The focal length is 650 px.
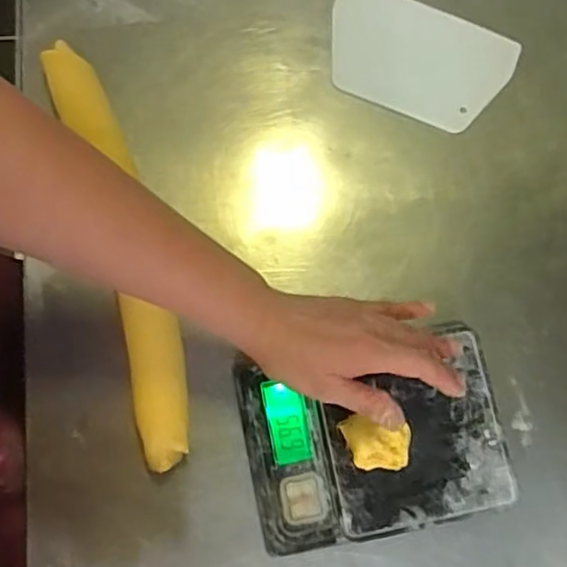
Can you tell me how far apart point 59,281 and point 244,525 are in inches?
10.39

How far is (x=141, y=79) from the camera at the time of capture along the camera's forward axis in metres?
0.602

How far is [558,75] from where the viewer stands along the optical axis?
0.635m

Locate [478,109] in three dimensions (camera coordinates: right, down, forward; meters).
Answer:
(0.187, -0.171, 0.622)

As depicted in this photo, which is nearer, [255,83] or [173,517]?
[173,517]

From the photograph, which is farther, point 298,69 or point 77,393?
point 298,69

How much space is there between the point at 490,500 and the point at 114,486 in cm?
30.3

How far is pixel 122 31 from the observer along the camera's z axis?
2.003 feet

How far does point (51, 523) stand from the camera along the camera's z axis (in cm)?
53.5

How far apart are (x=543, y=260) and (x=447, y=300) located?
0.316 feet

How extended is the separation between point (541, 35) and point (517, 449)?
0.402 m

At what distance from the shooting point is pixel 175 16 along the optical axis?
2.023 ft

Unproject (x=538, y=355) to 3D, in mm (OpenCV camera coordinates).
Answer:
(224, 60, 583)

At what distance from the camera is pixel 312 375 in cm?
44.4

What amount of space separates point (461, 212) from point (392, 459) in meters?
0.243

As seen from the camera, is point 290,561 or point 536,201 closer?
point 290,561

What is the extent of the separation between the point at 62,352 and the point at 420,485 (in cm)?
31.8

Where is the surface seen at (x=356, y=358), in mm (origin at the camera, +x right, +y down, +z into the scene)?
(49, 49, 447)

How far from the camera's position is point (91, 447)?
1.785 ft

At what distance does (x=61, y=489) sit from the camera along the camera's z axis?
0.537 meters

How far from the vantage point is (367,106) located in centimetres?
61.1
